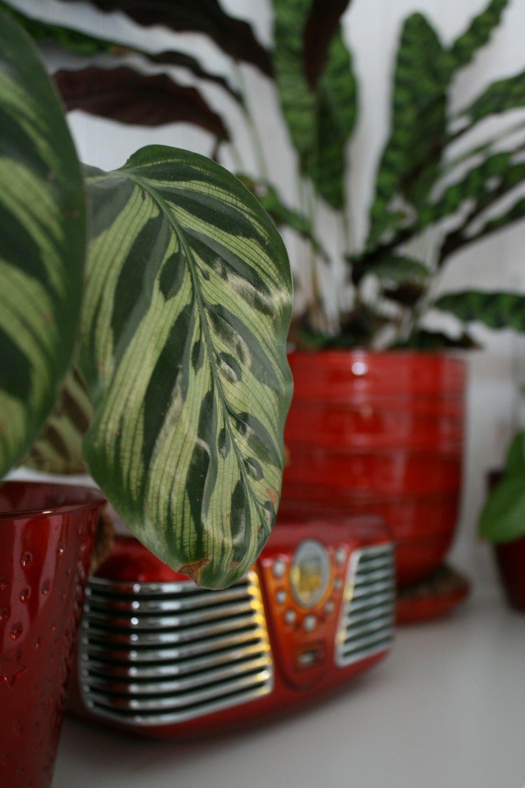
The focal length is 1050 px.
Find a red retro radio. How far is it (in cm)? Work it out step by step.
Position in the image: (233, 629)
Opposite edges: (75, 678), (394, 579)
Span in pixels = √((394 − 75)² + (678 − 579)²) = 334 px
Physical span ≈ 18.5 cm
Depth = focal length × physical span ÷ span in pixels = 1050 × 18.5 ÷ 334 = 58.2 cm
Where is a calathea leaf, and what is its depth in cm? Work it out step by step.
Position in the image: (193, 360)
Opposite edges: (168, 149), (206, 584)
Span in pixels = √((206 − 168)² + (584 − 149)²) = 437 px
Physical span ≈ 17.8 cm
Depth = focal length × physical span ÷ span in pixels = 1050 × 17.8 ÷ 437 = 42.8 cm
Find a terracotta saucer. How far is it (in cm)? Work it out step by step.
Position in the image: (431, 595)
Opposite edges: (396, 614), (466, 578)
Span in pixels = √((466 − 396)² + (614 − 578)²) = 79 px
Physical span ≈ 6.5 cm
Depth = focal length × physical span ÷ span in pixels = 1050 × 6.5 ÷ 79 = 86.4 cm
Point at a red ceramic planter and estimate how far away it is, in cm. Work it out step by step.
Position in the image: (380, 444)
Opposite edges: (331, 350), (440, 561)
Span in pixels = √((440 − 331)² + (561 − 350)²) = 237 px
Physical span ≈ 18.2 cm
Depth = focal length × physical span ÷ span in pixels = 1050 × 18.2 ÷ 237 = 80.6 cm
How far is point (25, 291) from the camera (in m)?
0.378
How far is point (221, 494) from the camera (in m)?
0.423
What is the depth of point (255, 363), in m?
0.444
